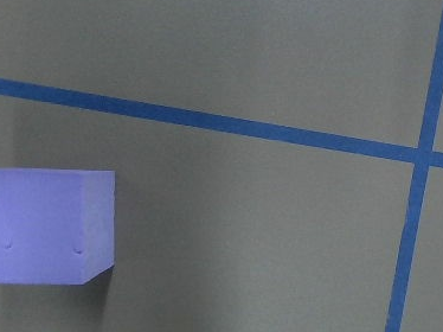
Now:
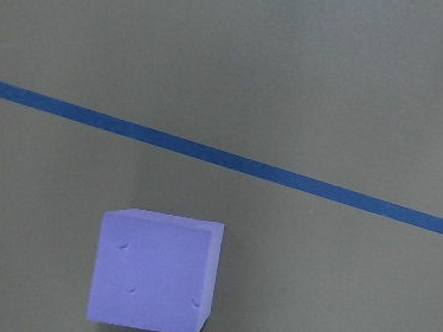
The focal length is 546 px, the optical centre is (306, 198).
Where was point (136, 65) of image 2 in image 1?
out of view
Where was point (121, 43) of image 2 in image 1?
out of view
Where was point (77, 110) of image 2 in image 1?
out of view
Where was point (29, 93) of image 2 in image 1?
out of view
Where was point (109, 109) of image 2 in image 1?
out of view
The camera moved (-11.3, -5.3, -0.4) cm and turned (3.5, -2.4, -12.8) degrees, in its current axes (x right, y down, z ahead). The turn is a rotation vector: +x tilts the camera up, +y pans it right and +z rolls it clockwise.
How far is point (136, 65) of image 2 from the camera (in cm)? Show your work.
Match in image 1: out of view, so can't triangulate
Depth by eye ≈ 36.3 cm
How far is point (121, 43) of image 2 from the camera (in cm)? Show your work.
Match in image 1: out of view, so can't triangulate
Depth by eye ≈ 36.2 cm
